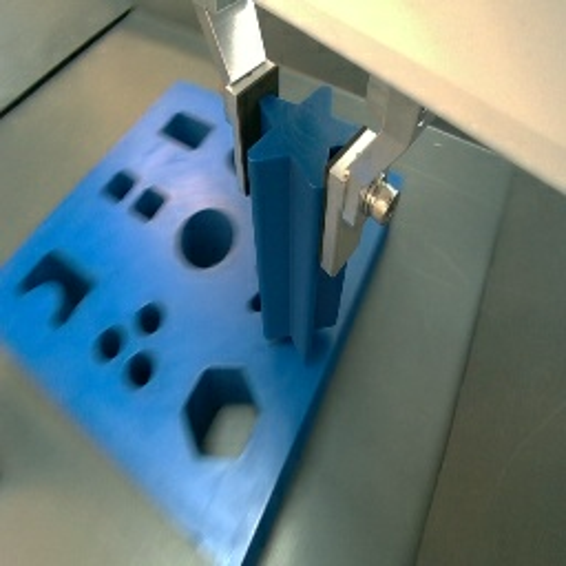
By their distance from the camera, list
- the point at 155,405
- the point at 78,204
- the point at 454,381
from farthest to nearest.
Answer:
the point at 78,204
the point at 454,381
the point at 155,405

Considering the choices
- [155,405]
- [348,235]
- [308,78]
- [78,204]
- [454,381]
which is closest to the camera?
[348,235]

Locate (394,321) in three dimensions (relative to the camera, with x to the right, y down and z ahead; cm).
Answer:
(9.2, 2.3, 27.0)

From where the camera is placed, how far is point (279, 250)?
150 millimetres

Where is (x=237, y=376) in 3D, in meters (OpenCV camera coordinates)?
(-0.024, 0.044, 0.214)

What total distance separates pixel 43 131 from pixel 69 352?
0.286 metres

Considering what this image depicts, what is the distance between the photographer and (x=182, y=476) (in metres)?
0.181

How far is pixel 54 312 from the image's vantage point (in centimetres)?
23.0

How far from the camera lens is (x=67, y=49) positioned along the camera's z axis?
0.459 m

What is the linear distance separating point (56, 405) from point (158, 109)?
0.685 feet

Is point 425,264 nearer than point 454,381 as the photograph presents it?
No

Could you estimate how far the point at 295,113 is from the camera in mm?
137

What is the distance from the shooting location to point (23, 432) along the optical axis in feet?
0.806

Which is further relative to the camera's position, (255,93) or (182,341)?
(182,341)

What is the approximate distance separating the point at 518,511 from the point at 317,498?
0.354ft

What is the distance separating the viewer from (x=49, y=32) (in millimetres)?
447

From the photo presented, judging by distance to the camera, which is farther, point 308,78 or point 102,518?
point 308,78

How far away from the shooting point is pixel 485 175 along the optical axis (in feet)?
1.091

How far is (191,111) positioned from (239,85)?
20.4 cm

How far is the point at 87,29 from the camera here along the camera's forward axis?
0.474 metres

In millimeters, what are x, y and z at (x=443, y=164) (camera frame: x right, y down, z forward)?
(166, -88, 342)

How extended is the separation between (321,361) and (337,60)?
0.940 feet

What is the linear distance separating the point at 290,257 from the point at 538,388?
0.535 feet
